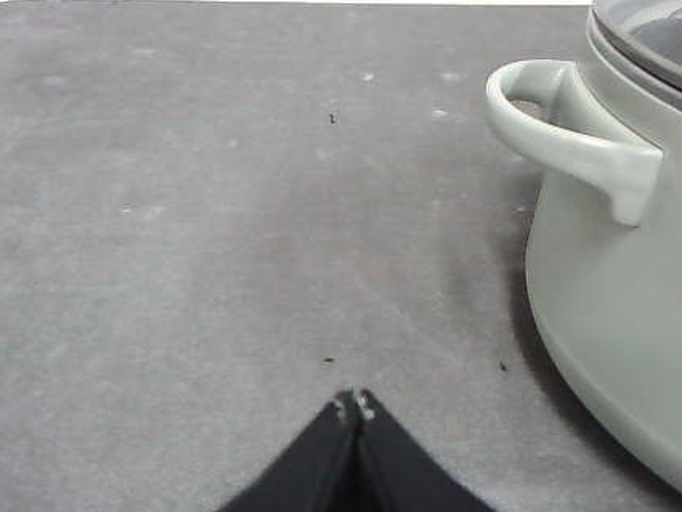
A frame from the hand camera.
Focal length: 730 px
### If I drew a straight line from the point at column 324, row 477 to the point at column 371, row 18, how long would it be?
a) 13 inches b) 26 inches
b)

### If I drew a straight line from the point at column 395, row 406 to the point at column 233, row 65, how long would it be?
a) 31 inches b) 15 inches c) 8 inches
b)

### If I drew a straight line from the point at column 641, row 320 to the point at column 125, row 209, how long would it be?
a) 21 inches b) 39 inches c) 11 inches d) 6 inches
c)

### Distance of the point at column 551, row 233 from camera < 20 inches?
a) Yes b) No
a)

